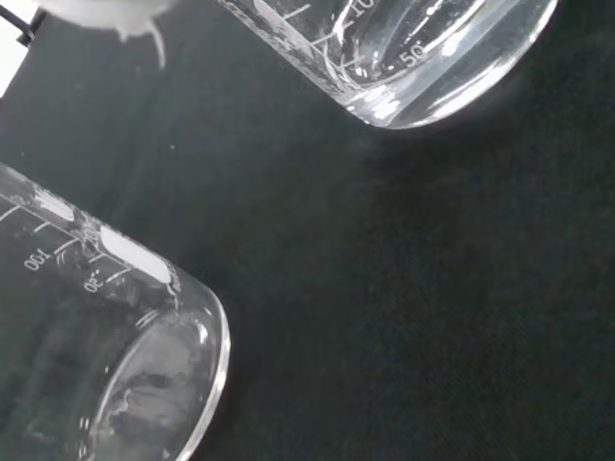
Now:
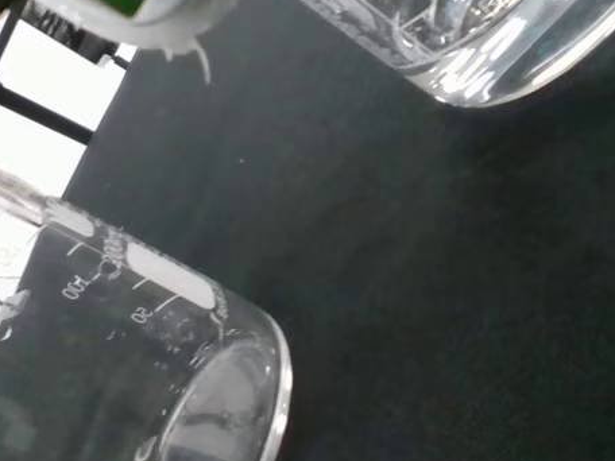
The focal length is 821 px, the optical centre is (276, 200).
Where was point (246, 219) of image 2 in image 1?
[178, 201]
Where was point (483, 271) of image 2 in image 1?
[391, 262]
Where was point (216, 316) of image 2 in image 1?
[172, 289]
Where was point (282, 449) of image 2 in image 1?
[221, 398]
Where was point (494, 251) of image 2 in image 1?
[400, 247]
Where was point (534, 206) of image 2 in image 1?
[432, 214]
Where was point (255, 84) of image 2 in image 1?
[182, 75]
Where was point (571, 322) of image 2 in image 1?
[456, 304]
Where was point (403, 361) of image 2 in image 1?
[326, 330]
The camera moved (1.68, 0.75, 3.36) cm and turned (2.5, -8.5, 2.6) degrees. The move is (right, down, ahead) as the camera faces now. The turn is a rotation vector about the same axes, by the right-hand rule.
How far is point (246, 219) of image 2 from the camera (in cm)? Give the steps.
Match in image 1: (178, 201)
Lens distortion: small
With the camera's turn undone = (178, 201) rotated by (-2.5, 8.5, -2.6) degrees = (301, 238)
Shift in x = 301 - 246 = 55 px
Pixels from centre = 301 - 276 = 25 px
Depth = (focal length · move right - pixels from centre · move ahead) / shift = (821 · 1.68 - 25 · 3.36) / 55 = (1379.28 - 84) / 55 = 1295.28 / 55 = 23.6 cm
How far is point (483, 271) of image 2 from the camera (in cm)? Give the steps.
Match in image 1: (391, 262)
Lens distortion: small
With the camera's turn undone = (391, 262) rotated by (-2.5, 8.5, -2.6) degrees = (523, 293)
Shift in x = 523 - 483 = 40 px
Pixels from centre = 523 - 276 = 247 px
Depth = (focal length · move right - pixels from centre · move ahead) / shift = (821 · 1.68 - 247 · 3.36) / 40 = (1379.28 - 829.92) / 40 = 549.36 / 40 = 13.7 cm
